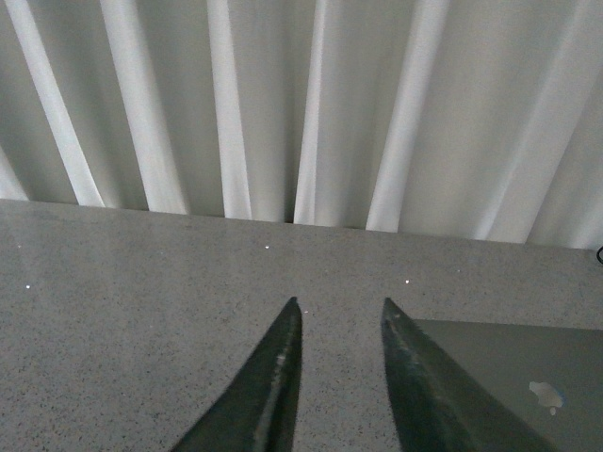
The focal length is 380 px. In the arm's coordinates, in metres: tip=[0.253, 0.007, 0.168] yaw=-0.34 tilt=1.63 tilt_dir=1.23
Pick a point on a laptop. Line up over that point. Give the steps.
Laptop: pixel (514, 363)
Where the gripper would land: below the picture
Gap right in the picture: about 0.241 m
Gap up in the picture: about 0.228 m
Picture right, in the arm's axes = (cos(yaw), sin(yaw)) = (cos(-0.34), sin(-0.34)) = (0.943, -0.333)
Picture up, in the arm's axes = (-sin(yaw), cos(yaw)) = (0.333, 0.943)
Move = gap right * picture right + gap up * picture up = 0.241 * (0.943, -0.333) + 0.228 * (0.333, 0.943) = (0.303, 0.135) m
Goal = tip + move = (0.253, 0.007) + (0.303, 0.135) = (0.556, 0.142) m
Distance to move = sqrt(0.303^2 + 0.135^2) = 0.332 m
Lined up already (within 0.02 m)? 0.332 >= 0.02, so no
